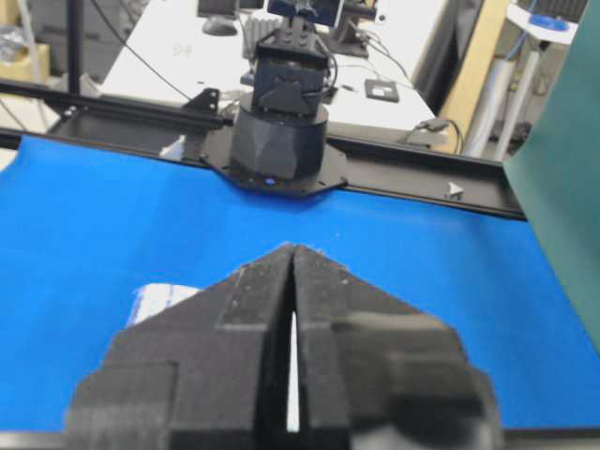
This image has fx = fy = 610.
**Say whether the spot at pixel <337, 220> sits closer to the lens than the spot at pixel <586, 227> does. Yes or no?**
no

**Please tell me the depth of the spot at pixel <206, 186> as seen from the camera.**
27.8 inches

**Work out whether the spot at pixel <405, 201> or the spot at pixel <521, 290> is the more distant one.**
the spot at pixel <405, 201>

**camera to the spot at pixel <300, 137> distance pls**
26.2 inches

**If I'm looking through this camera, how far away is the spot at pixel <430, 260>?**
25.6 inches

